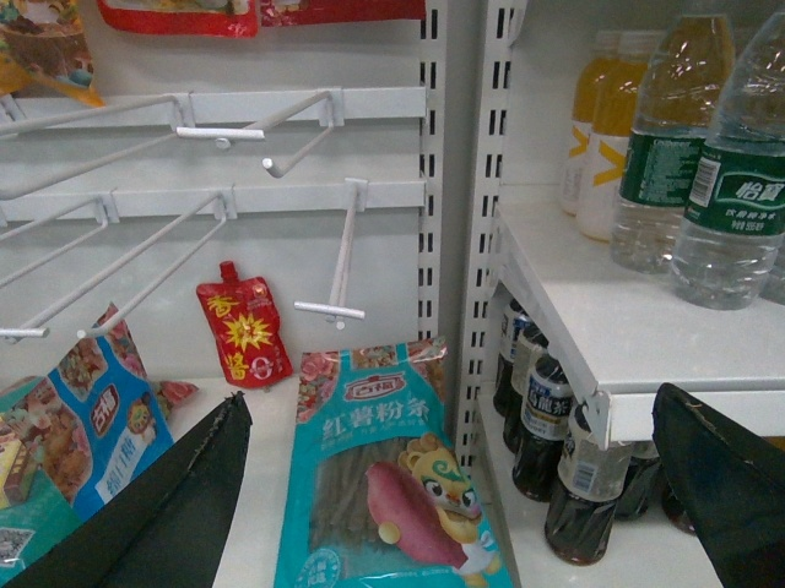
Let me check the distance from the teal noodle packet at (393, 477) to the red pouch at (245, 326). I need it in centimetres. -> 28.7
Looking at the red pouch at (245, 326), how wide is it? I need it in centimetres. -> 8.7
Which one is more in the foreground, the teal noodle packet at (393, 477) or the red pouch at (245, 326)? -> teal noodle packet
